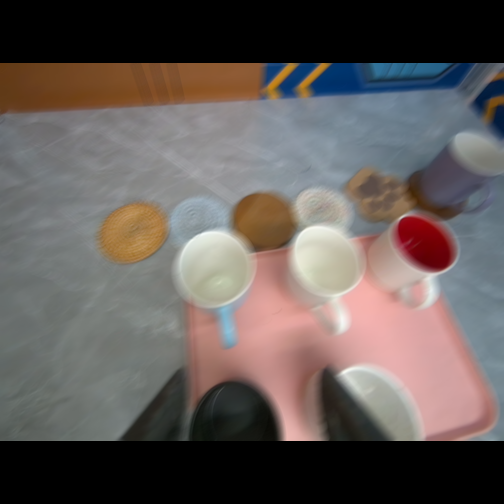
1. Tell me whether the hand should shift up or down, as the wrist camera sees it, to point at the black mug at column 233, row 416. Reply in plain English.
Looks like down.
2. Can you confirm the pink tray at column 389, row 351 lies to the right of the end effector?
Yes.
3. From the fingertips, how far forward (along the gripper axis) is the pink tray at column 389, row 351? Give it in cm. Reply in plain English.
15.6 cm forward.
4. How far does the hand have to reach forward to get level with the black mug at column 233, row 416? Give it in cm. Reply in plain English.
Around 9.3 cm forward.
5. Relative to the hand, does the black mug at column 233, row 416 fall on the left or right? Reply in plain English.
It's left for the black mug at column 233, row 416.
